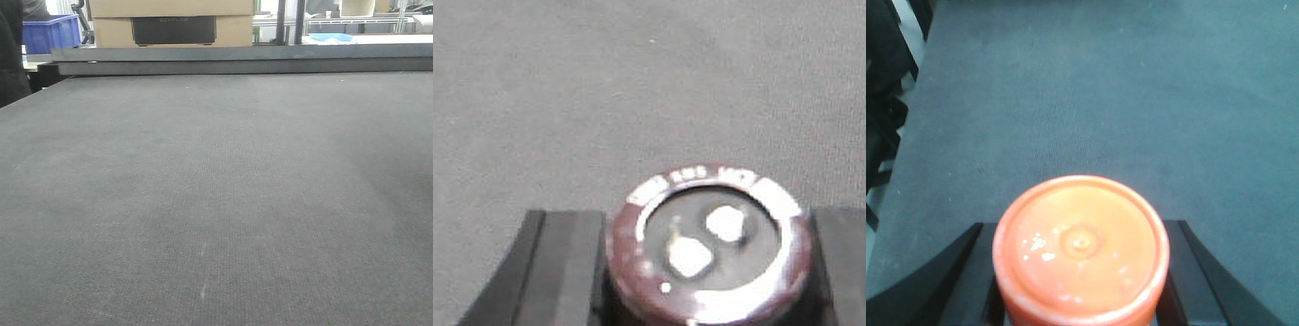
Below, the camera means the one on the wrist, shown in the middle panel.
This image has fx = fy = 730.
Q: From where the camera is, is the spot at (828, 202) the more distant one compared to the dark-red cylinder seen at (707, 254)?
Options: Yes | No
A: Yes
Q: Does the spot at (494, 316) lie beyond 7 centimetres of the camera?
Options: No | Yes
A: Yes
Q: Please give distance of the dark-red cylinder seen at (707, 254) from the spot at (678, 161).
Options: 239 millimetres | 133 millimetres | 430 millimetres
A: 430 millimetres
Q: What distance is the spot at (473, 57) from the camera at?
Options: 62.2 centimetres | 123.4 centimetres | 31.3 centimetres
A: 62.2 centimetres
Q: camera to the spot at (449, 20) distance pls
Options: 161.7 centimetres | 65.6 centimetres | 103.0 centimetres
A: 65.6 centimetres
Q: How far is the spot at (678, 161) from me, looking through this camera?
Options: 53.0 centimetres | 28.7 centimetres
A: 53.0 centimetres
